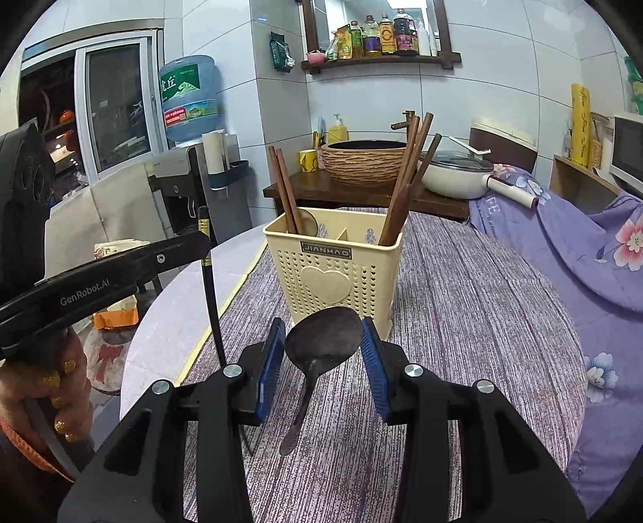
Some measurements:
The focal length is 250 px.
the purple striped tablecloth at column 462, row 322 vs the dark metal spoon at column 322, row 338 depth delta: 7.5in
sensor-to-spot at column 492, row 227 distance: 24.3in
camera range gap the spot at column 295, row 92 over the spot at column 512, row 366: 31.4in
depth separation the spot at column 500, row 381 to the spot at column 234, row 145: 30.6in
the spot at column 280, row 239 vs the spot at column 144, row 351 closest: The spot at column 280, row 239
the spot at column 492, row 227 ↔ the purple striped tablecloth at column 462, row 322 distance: 19.1in
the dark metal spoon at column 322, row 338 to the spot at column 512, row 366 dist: 11.3in
